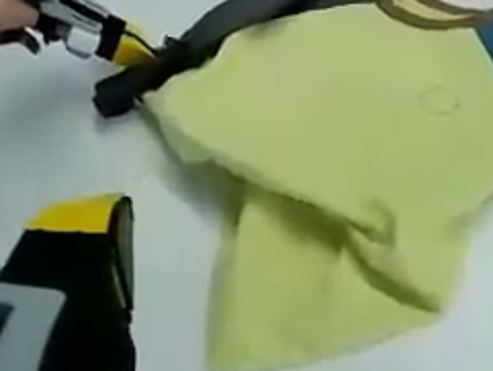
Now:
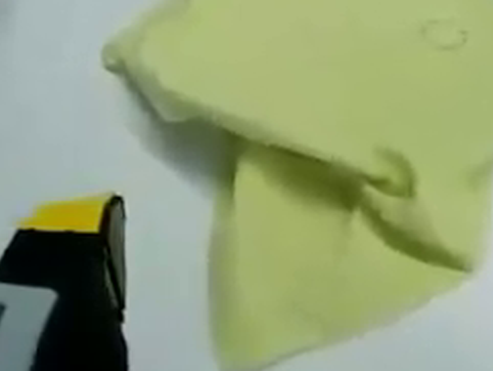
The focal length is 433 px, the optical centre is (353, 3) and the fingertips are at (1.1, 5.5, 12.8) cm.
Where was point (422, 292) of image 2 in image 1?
[395, 327]
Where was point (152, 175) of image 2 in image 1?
[167, 205]
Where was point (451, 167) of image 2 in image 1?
[431, 221]
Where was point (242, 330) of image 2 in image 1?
[235, 345]
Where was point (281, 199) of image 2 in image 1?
[278, 236]
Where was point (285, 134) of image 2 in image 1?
[285, 182]
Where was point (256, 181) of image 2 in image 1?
[258, 219]
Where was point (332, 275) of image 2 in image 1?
[317, 306]
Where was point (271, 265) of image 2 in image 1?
[264, 291]
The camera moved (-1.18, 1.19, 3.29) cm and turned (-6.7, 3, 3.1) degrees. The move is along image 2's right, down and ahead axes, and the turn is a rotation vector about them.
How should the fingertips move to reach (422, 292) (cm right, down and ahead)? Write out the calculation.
Same point in image 1: (395, 327)
Lens distortion: too large to triangulate
Depth by eye ≈ 16.5 cm
Right of the camera ≈ 3.2 cm
Down from the camera ≈ 13.2 cm
From the fingertips = (right, down, depth) - fingertips = (3.2, 13.2, 16.5) - (1.1, 5.5, 12.8) = (2.1, 7.7, 3.7) cm
If I closed now, would that point be between the fingertips? no
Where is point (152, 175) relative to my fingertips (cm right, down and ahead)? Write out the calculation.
Same point in image 1: (167, 205)
Lens distortion: too large to triangulate
Depth by eye ≈ 23.1 cm
Right of the camera ≈ -12.4 cm
Down from the camera ≈ 10.6 cm
From the fingertips = (right, down, depth) - fingertips = (-12.4, 10.6, 23.1) - (1.1, 5.5, 12.8) = (-13.5, 5.1, 10.3) cm
If I closed now, would that point be between the fingertips? no
